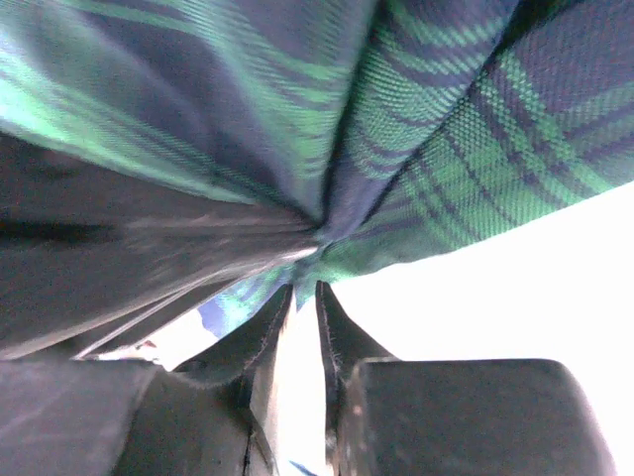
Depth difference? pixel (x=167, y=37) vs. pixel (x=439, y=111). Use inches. 0.8 inches.
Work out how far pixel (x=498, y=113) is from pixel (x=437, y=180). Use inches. 0.9 inches.
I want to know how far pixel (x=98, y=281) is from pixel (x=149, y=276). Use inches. 0.5 inches.
